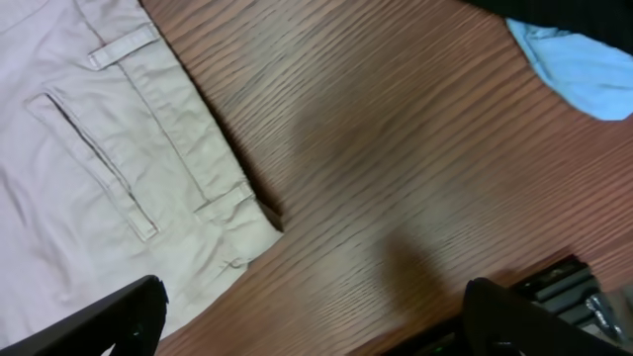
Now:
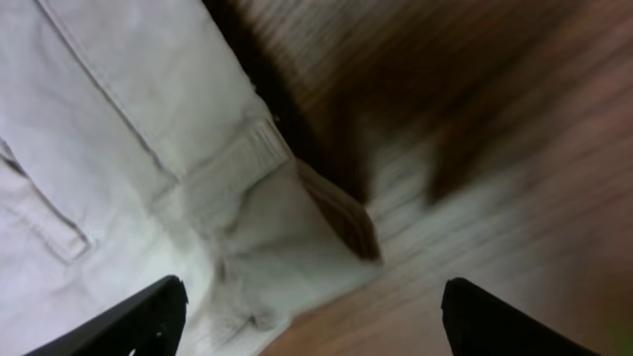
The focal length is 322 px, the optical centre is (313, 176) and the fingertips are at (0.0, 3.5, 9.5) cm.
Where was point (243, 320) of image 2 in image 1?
[227, 264]
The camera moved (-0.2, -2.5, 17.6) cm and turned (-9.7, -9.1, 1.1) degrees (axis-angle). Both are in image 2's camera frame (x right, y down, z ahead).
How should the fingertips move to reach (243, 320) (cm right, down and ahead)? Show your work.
Match in image 1: (227, 264)
Lens distortion: small
With the camera's turn undone = (227, 264) rotated by (9.7, 9.1, -1.1) degrees = (283, 207)
Shift in y = 207 - 320 = -113 px
Pixels from centre = 207 - 176 = 31 px
Depth = (focal length * move down - pixels from centre * move ahead) / shift = (322 * (-2.5) - 31 * 17.6) / (-113) = (-805 - 545.6) / (-113) = -1350.6 / (-113) = 12.0 cm
Right of the camera = (x - centre x) * depth / focal length = (243 - 313) * 12.0 / 322 = -2.6 cm
Down from the camera = (y - centre y) * depth / focal length = (320 - 176) * 12.0 / 322 = 5.4 cm
From the fingertips = (right, down, depth) - fingertips = (-2.6, 5.4, 12.0) - (0.0, 3.5, 9.5) = (-2.6, 1.9, 2.5) cm
Would the fingertips close on that exact spot? no
